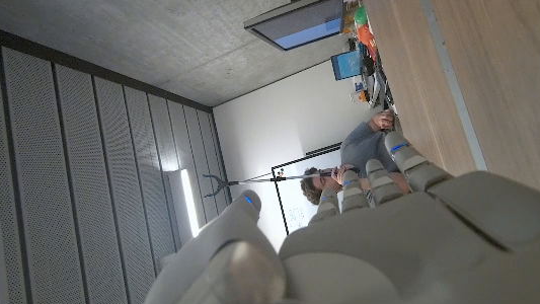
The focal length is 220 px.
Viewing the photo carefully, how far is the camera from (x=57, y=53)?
4.637 ft

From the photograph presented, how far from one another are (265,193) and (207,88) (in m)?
1.121

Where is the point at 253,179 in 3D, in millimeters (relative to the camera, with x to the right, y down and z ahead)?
(-165, 279, 2469)

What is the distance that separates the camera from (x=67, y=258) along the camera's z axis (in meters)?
1.247

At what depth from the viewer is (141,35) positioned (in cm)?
142.4

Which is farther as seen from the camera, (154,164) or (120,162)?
(154,164)

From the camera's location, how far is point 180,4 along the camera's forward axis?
4.176ft

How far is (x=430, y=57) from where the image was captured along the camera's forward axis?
0.833ft

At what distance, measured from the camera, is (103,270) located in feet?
4.515

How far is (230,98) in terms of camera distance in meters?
2.540

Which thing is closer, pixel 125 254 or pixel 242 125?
pixel 125 254

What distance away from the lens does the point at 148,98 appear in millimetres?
1928

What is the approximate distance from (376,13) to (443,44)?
0.254m

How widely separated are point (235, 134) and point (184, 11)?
1370 mm

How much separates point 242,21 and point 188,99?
1.106 m

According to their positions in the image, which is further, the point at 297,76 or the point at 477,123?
the point at 297,76

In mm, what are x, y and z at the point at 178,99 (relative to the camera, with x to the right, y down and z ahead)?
(-852, -455, 2228)

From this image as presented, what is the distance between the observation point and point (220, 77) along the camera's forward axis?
208.6 cm

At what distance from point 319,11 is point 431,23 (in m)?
0.746

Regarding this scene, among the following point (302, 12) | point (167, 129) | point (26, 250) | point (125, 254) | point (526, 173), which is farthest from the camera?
point (167, 129)

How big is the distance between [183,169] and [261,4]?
1314 millimetres

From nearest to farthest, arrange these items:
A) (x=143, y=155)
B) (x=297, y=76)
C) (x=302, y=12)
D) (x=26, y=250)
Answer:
(x=302, y=12), (x=26, y=250), (x=143, y=155), (x=297, y=76)

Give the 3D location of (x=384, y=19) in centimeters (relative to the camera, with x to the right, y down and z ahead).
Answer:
(20.8, -21.9, 38.8)
